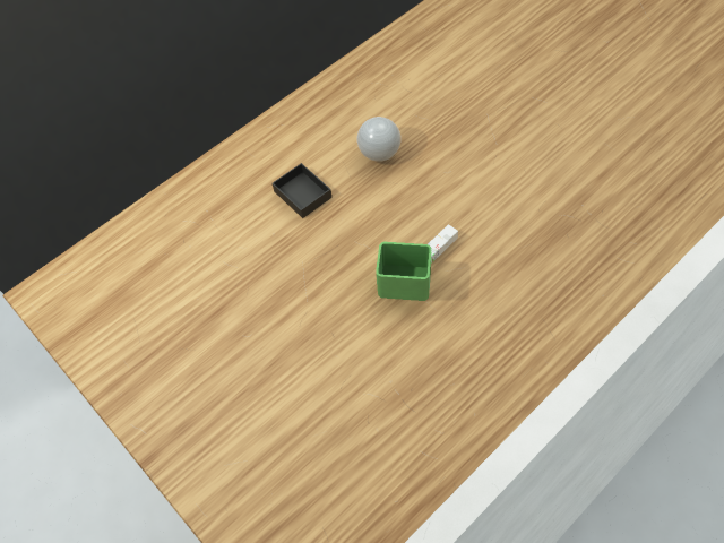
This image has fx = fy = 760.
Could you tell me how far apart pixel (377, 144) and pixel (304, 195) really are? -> Approx. 13 centimeters
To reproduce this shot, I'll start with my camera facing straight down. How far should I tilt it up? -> Approx. 32 deg
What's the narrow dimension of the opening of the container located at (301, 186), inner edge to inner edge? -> Approx. 5 centimeters
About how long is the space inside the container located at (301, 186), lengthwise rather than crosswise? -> Approx. 7 centimeters
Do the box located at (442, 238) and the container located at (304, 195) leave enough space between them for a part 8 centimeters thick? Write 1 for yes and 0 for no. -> 1
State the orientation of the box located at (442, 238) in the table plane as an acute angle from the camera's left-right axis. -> Approx. 46 deg
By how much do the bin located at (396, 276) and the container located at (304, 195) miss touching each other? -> Approx. 14 centimeters
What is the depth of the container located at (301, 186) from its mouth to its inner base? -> Approx. 2 centimeters
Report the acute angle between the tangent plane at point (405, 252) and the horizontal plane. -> Approx. 90 deg
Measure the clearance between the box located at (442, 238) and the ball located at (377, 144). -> Approx. 15 centimeters
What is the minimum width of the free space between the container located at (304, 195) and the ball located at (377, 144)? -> Approx. 8 centimeters
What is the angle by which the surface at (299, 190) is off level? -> Approx. 0 deg
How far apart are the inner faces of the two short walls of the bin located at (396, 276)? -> Approx. 6 centimeters
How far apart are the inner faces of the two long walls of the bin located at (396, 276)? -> Approx. 5 centimeters
